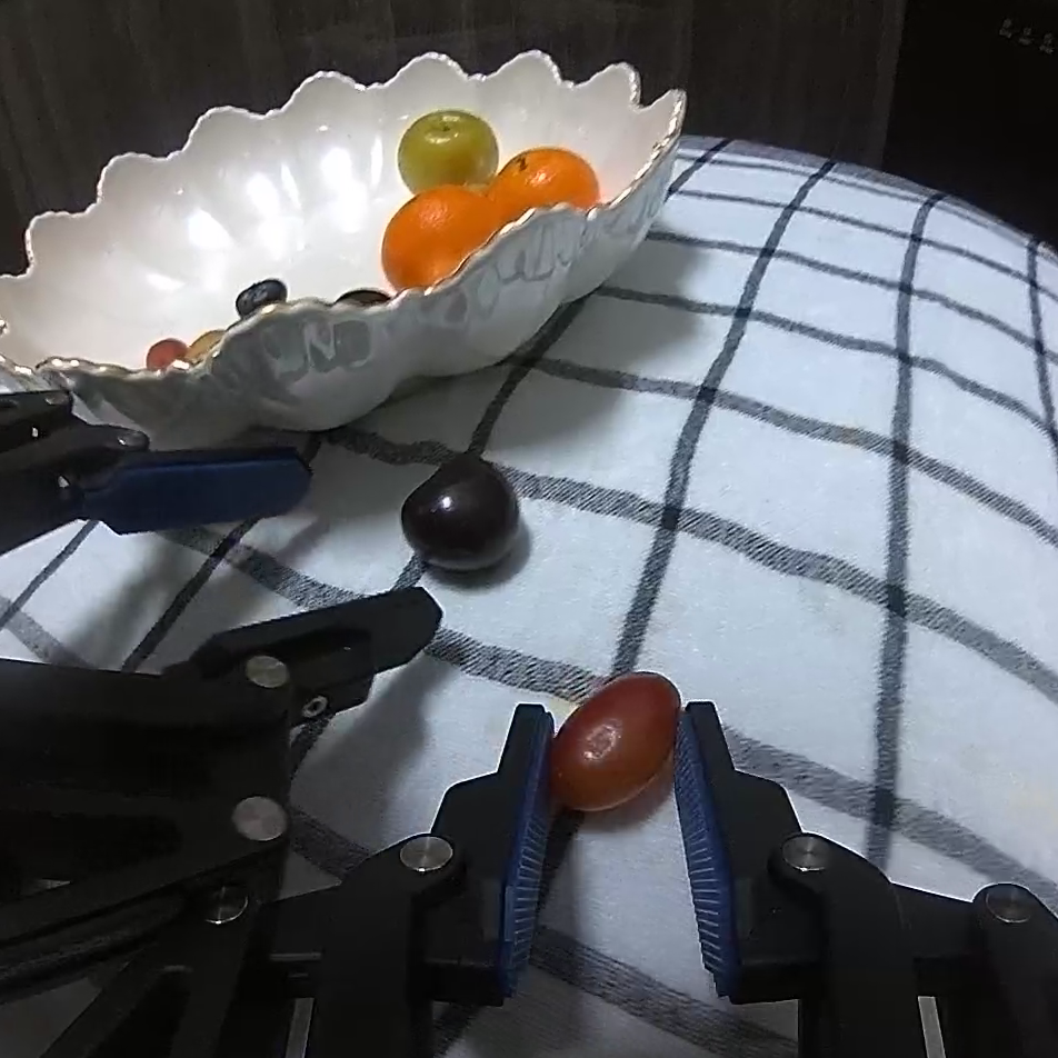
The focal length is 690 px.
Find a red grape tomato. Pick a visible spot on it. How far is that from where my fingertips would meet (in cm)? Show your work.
Where the fingertips would meet: pixel (617, 729), depth ~ 12.9 cm
Red grape tomato: pixel (616, 738), depth ~ 11.5 cm
Forward = object depth - fingertip depth = 11.5 - 12.9 = -1.4 cm
Right of the fingertips ~ 0.0 cm
Down from the fingertips ~ -0.2 cm
Straight-line distance = sqrt(forward**2 + right**2 + down**2) = sqrt((-1.4)**2 + 0.0**2 + (-0.2)**2) = 1.4 cm
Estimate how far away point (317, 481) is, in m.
0.19
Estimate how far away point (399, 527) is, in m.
0.18
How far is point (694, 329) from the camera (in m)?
0.23
